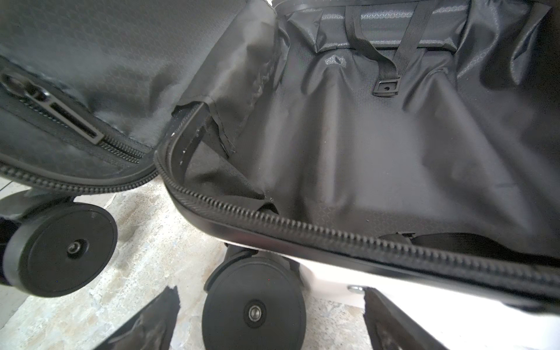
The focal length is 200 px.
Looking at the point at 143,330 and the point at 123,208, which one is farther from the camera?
the point at 123,208

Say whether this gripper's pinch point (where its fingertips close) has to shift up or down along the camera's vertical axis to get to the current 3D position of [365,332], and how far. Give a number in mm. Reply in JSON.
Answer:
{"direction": "down", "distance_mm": 39}

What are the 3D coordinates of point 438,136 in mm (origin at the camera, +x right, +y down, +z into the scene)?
(193, -53, 225)

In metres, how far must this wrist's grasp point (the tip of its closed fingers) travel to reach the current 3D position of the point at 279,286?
0.016

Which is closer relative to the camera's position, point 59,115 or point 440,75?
point 59,115

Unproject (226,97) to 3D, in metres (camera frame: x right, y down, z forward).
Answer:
(-0.036, -0.065, 0.155)

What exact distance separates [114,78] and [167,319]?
0.138 metres

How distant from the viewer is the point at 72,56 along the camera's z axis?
110mm

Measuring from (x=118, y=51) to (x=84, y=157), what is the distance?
7.5 cm

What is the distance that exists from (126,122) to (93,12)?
0.200 ft

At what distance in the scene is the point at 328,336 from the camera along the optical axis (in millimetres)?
129

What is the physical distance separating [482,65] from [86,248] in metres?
0.463

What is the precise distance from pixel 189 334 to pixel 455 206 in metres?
0.238

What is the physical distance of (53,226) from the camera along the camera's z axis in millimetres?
119

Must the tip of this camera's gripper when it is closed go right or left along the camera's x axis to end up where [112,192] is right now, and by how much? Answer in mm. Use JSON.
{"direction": "left", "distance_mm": 80}

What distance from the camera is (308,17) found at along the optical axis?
11.65 inches

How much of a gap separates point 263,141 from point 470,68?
0.290m

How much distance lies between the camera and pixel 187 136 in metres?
0.118

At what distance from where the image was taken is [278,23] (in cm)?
29.4

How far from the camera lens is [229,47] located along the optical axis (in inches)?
7.18

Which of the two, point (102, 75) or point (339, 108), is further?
point (339, 108)

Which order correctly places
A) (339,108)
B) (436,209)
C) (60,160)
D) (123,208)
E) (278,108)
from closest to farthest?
(60,160)
(436,209)
(123,208)
(339,108)
(278,108)

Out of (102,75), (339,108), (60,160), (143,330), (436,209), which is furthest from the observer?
(339,108)

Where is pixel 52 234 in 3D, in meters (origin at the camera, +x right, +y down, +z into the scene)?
(-0.133, 0.028, 0.119)

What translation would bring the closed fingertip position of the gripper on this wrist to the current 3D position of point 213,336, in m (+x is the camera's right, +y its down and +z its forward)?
(-0.029, 0.022, 0.008)

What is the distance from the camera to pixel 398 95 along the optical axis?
26.4 centimetres

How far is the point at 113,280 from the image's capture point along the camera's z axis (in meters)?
0.167
